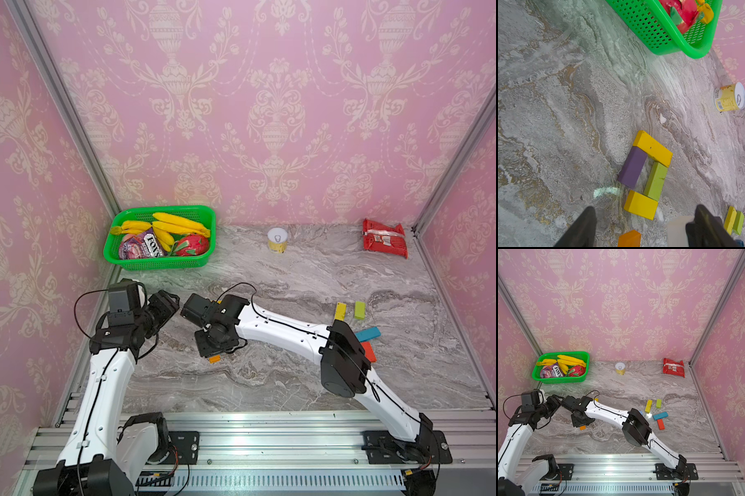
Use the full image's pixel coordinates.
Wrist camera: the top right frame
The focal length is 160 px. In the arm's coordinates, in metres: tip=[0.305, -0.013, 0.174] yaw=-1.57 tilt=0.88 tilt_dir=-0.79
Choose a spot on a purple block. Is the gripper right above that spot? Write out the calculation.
Purple block: at (632, 167)
Where the gripper would land: (567, 172)
Error right in the image ≈ 0.097 m
Error up in the image ≈ -0.001 m
Image right, in the arm's axes = (cos(yaw), sin(yaw)) = (cos(-1.57), sin(-1.57)) = (0.001, -1.000)
Image up, in the arm's axes = (-sin(yaw), cos(yaw)) = (1.000, 0.001)
Move = error right × image right + error up × image up = 0.097 × (0.001, -1.000) + (-0.001) × (1.000, 0.001) = (-0.001, -0.097) m
New position = tip + move = (0.305, -0.013) + (-0.001, -0.097) = (0.304, -0.110) m
Distance to move = √((-0.001)² + (-0.097)²) = 0.097 m
Lined up (within 0.02 m)? 0.097 ≥ 0.02, so no
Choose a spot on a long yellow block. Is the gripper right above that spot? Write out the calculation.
Long yellow block: at (653, 148)
Where the gripper would land: (567, 172)
Error right in the image ≈ 0.142 m
Error up in the image ≈ 0.027 m
Image right, in the arm's axes = (cos(yaw), sin(yaw)) = (cos(-1.57), sin(-1.57)) = (0.001, -1.000)
Image up, in the arm's axes = (-sin(yaw), cos(yaw)) = (1.000, 0.001)
Move = error right × image right + error up × image up = 0.142 × (0.001, -1.000) + 0.027 × (1.000, 0.001) = (0.027, -0.142) m
New position = tip + move = (0.305, -0.013) + (0.027, -0.142) = (0.332, -0.155) m
Distance to move = √(0.027² + (-0.142)²) = 0.145 m
Lined up (within 0.02 m)? 0.145 ≥ 0.02, so no
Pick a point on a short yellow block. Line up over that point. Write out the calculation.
Short yellow block: at (640, 204)
Where the gripper would land: (567, 172)
Error right in the image ≈ 0.114 m
Error up in the image ≈ -0.060 m
Image right, in the arm's axes = (cos(yaw), sin(yaw)) = (cos(-1.57), sin(-1.57)) = (0.001, -1.000)
Image up, in the arm's axes = (-sin(yaw), cos(yaw)) = (1.000, 0.001)
Move = error right × image right + error up × image up = 0.114 × (0.001, -1.000) + (-0.060) × (1.000, 0.001) = (-0.060, -0.114) m
New position = tip + move = (0.305, -0.013) + (-0.060, -0.114) = (0.245, -0.127) m
Distance to move = √((-0.060)² + (-0.114)²) = 0.129 m
Lined up to begin with (within 0.02 m)? 0.129 ≥ 0.02, so no
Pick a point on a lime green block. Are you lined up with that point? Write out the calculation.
Lime green block: at (655, 180)
Where the gripper would land: (567, 172)
Error right in the image ≈ 0.150 m
Error up in the image ≈ -0.028 m
Image right, in the arm's axes = (cos(yaw), sin(yaw)) = (cos(-1.57), sin(-1.57)) = (0.001, -1.000)
Image up, in the arm's axes = (-sin(yaw), cos(yaw)) = (1.000, 0.001)
Move = error right × image right + error up × image up = 0.150 × (0.001, -1.000) + (-0.028) × (1.000, 0.001) = (-0.028, -0.150) m
New position = tip + move = (0.305, -0.013) + (-0.028, -0.150) = (0.277, -0.163) m
Distance to move = √((-0.028)² + (-0.150)²) = 0.153 m
Lined up (within 0.02 m)? 0.153 ≥ 0.02, so no
